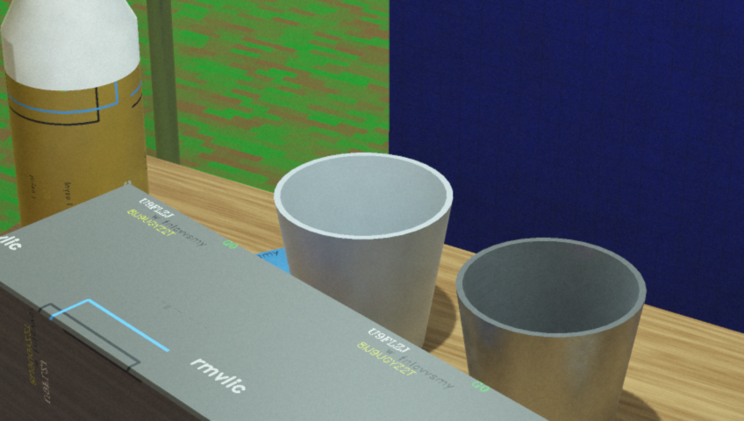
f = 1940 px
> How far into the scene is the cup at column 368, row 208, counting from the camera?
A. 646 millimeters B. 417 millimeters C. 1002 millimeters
C.
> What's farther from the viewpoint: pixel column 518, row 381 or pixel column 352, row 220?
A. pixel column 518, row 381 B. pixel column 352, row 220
B.
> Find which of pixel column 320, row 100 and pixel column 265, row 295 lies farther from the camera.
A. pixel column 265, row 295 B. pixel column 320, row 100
B.
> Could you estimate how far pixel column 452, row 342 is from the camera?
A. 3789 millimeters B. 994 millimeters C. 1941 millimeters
B.
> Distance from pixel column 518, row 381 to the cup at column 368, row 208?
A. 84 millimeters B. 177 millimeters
B.
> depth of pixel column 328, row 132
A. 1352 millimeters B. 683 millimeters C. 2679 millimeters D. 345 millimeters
C.
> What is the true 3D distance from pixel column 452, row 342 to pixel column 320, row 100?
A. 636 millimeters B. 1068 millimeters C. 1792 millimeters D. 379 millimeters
C.
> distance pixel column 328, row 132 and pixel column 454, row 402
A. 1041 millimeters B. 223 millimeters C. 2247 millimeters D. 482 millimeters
C.
